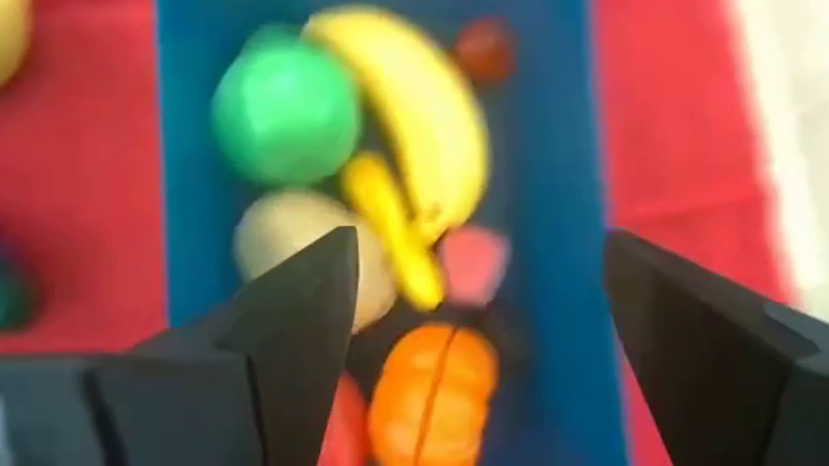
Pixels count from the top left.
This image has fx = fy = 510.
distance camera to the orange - 16.0 cm
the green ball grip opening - 4.7 cm
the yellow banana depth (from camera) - 18.2 cm
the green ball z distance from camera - 15.7 cm
